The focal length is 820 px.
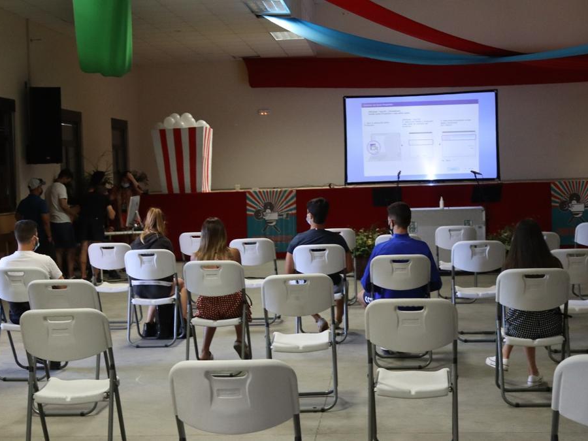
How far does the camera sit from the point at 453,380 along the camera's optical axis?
146 inches

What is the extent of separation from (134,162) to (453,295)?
10808mm

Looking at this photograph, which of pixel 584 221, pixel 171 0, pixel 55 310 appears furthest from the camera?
pixel 584 221

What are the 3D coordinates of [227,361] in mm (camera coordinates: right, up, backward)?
(-213, -449, -2604)

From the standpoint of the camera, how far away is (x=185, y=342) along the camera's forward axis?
20.8 feet

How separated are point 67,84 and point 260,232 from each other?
12.1 ft

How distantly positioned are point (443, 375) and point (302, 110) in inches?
492

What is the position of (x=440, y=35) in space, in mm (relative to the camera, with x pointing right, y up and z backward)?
(1750, 2208, -9843)

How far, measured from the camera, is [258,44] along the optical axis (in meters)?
13.9

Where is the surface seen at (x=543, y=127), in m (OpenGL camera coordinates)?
(4.69, 1.75, -15.57)

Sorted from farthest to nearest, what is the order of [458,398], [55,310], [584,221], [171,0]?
[584,221], [171,0], [458,398], [55,310]

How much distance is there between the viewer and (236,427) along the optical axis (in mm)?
2709

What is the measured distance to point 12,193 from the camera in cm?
1066

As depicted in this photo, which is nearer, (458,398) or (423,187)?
(458,398)

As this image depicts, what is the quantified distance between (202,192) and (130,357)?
6778mm

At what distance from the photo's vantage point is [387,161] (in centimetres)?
1398

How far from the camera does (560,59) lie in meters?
12.2

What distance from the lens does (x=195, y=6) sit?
10.7m

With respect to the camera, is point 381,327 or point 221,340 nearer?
point 381,327

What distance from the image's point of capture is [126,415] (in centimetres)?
462

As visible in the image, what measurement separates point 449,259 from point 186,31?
5.24m

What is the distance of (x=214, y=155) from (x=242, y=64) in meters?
1.86

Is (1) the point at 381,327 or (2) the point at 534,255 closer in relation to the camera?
(1) the point at 381,327
